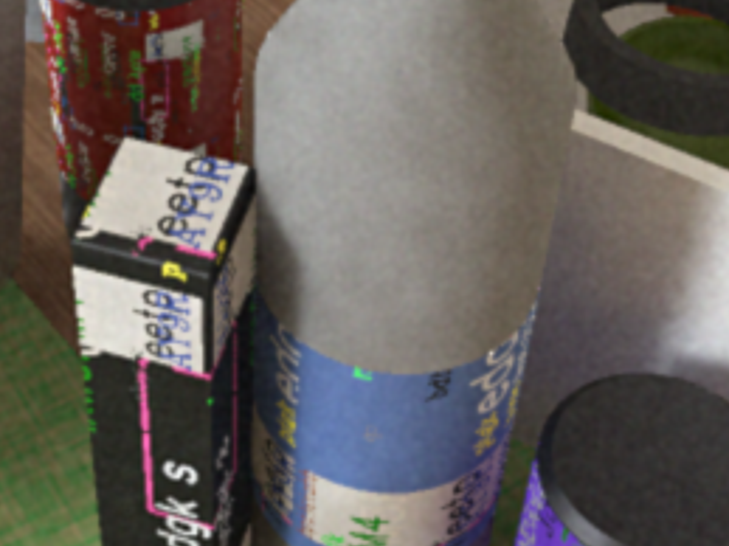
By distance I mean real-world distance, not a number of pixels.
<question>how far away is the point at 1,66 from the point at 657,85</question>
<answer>Approximately 0.247 metres.</answer>
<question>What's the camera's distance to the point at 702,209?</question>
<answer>Approximately 0.580 metres.</answer>
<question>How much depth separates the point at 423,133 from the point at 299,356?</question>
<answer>Approximately 0.077 metres.</answer>
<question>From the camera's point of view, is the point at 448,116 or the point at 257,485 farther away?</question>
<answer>The point at 257,485.</answer>
